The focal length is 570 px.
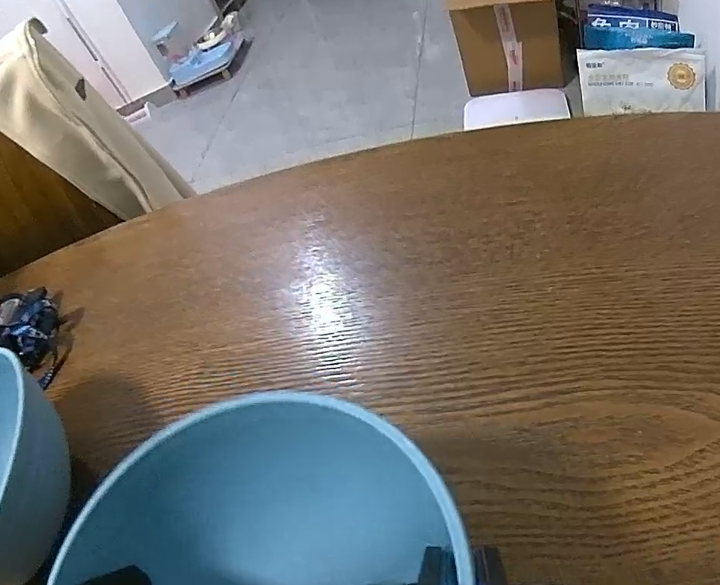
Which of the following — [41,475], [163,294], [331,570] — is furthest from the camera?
[163,294]

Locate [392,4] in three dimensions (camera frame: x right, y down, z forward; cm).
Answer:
(9.2, -135.8, 243.5)

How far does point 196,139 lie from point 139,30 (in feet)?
2.318

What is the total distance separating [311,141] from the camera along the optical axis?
5.965 ft

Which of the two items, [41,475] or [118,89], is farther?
[118,89]

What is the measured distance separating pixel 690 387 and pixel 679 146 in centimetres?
16.6

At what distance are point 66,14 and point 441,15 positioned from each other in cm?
164.3

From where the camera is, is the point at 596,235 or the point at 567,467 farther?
the point at 596,235

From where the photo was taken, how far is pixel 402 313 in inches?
11.06

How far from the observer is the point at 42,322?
1.229ft

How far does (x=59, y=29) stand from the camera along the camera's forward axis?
2.170m

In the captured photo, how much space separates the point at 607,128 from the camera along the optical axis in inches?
12.68

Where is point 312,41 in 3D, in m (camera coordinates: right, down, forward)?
(-0.247, -1.139, 2.406)

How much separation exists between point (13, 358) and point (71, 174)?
0.350 metres

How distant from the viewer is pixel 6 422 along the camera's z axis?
1.000ft

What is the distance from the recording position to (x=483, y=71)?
1.624 meters

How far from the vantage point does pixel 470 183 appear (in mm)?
324

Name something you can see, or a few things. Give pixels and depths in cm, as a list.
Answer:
- brown wooden table [611,334]: 23.4 cm
